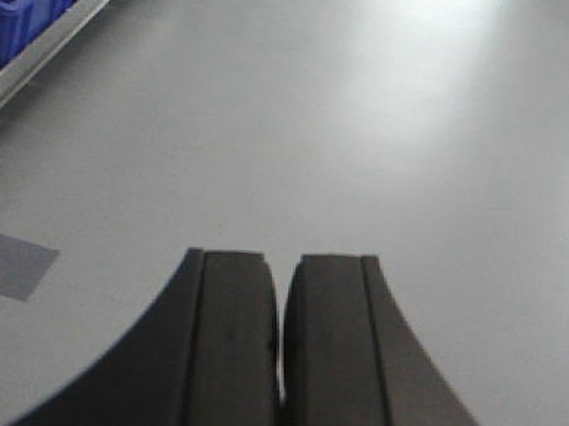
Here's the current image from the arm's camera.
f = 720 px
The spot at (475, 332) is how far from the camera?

Approx. 146 centimetres.

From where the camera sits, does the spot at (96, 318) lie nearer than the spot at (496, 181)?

Yes.

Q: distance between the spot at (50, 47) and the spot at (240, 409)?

Approx. 175 centimetres.

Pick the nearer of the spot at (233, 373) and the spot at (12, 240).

The spot at (233, 373).

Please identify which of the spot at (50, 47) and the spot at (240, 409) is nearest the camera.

The spot at (240, 409).

